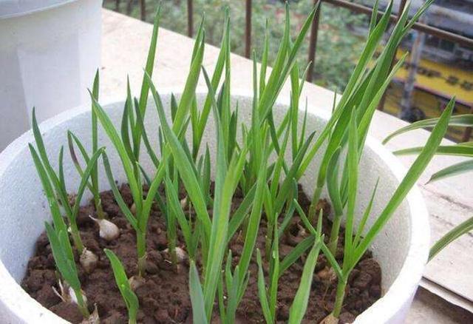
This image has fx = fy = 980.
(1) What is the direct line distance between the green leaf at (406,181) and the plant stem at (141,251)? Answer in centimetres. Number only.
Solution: 19.8
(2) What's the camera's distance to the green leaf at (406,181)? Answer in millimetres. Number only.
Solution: 586
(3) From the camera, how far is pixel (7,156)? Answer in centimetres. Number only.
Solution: 65.8
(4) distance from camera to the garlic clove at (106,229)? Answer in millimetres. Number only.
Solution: 711
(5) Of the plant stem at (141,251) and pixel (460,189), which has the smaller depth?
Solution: plant stem at (141,251)
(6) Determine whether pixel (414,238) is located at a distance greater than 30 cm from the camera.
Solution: yep
